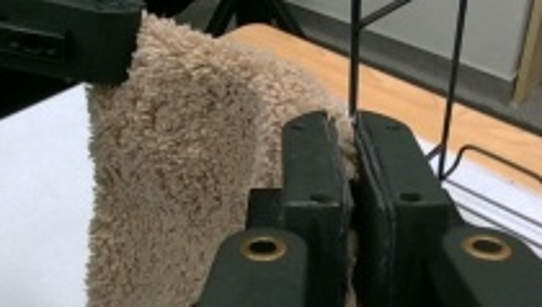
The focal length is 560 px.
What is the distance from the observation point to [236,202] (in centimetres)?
16.5

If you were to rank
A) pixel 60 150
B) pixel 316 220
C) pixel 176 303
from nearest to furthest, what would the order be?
pixel 316 220 < pixel 176 303 < pixel 60 150

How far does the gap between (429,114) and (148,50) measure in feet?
1.39

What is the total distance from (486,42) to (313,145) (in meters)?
1.57

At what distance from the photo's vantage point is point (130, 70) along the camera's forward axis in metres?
0.17

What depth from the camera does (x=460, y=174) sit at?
17.73 inches

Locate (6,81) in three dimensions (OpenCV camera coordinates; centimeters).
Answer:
(-74.1, -20.5, 158.9)

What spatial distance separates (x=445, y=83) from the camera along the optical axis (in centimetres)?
160.3

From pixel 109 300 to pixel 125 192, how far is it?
39 mm

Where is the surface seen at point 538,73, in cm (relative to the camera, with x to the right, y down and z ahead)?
(76.5, -22.9, 155.7)

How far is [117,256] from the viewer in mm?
193

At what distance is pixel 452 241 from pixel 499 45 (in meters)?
1.57

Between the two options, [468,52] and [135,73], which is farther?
[468,52]

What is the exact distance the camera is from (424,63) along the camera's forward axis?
65.44 inches

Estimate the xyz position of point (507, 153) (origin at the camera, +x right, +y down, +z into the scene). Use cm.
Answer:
(21.2, 0.0, 49.4)

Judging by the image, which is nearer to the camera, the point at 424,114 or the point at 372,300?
the point at 372,300

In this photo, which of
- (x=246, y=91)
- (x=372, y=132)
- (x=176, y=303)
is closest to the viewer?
(x=372, y=132)

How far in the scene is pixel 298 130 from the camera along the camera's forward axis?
0.11 m

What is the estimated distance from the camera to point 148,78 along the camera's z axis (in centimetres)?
16.8

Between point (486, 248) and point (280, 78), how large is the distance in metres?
0.08

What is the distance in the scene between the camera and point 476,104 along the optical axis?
1561 millimetres

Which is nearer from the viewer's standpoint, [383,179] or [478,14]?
[383,179]

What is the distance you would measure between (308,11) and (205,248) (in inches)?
72.11
